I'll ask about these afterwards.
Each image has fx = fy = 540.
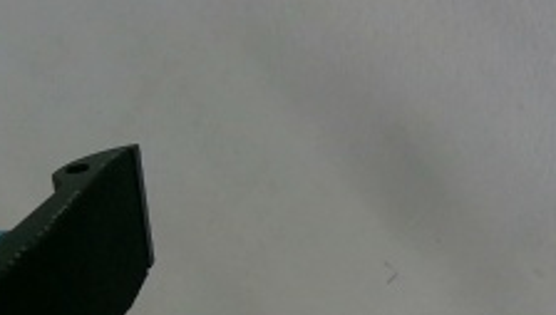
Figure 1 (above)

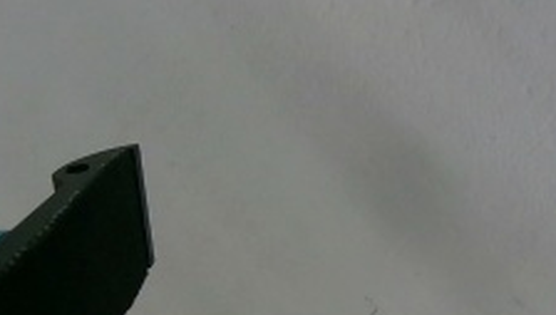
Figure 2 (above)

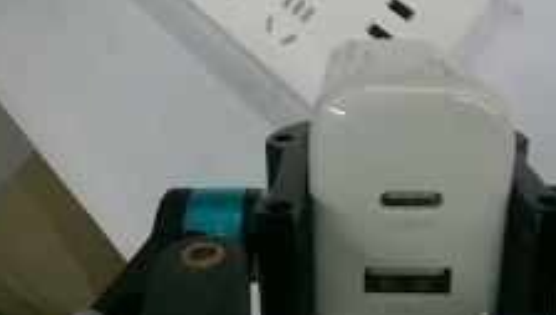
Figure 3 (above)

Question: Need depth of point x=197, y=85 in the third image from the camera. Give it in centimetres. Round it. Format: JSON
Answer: {"estimate_cm": 30}

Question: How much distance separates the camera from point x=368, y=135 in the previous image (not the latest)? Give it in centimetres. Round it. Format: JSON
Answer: {"estimate_cm": 19}

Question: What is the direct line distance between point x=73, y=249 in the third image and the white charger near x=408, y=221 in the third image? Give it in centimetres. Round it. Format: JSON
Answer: {"estimate_cm": 47}

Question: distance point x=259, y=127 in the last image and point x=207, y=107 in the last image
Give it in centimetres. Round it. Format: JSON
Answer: {"estimate_cm": 3}

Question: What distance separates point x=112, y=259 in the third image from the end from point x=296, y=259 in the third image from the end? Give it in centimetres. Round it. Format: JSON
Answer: {"estimate_cm": 12}

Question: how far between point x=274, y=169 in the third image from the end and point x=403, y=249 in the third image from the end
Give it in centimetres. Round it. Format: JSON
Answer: {"estimate_cm": 6}

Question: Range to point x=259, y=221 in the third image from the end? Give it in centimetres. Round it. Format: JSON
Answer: {"estimate_cm": 21}

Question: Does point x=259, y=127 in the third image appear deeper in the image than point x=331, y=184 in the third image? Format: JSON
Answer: {"estimate": true}

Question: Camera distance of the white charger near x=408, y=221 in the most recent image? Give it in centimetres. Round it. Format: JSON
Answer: {"estimate_cm": 9}

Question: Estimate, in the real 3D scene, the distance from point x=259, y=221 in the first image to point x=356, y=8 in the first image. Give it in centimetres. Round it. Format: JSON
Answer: {"estimate_cm": 9}

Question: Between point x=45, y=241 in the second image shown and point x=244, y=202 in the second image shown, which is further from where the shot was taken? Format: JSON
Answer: {"estimate": "point x=244, y=202 in the second image shown"}

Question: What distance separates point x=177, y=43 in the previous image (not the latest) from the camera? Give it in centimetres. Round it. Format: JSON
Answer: {"estimate_cm": 20}

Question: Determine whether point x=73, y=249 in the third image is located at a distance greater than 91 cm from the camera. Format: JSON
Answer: {"estimate": false}

